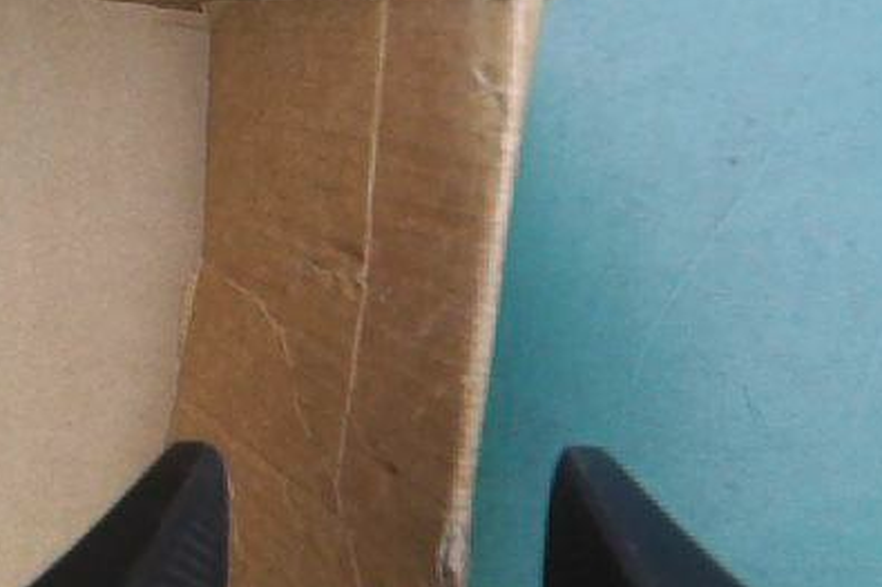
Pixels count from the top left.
- In the wrist view, how should the gripper be shifted to sit in line with the box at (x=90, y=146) in cm? Just the number. Count right and down as positive.
= (-6.8, -0.1)
- Would a 7.2 cm advance of the TCP along its approach vector fall short of the box?
= Yes.
